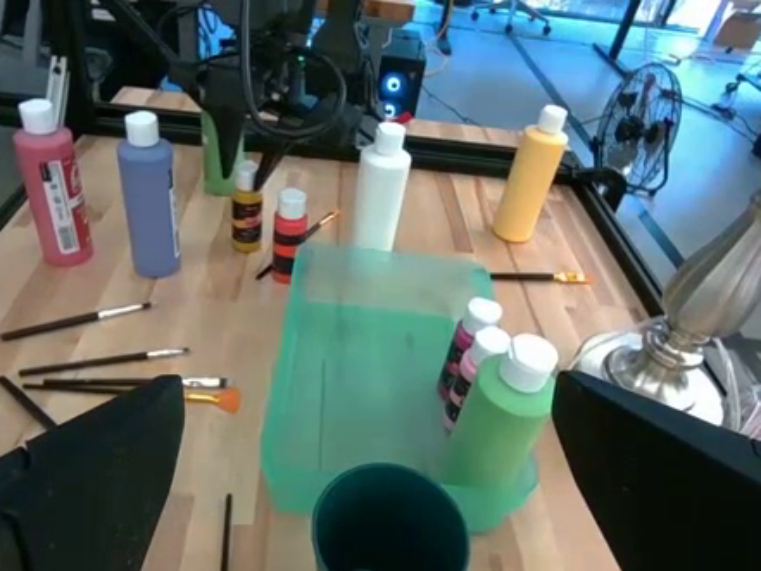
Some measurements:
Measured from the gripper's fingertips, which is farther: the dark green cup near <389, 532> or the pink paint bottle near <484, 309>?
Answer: the pink paint bottle
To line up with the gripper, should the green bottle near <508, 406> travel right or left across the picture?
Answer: left
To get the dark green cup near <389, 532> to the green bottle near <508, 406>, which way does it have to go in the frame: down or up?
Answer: up
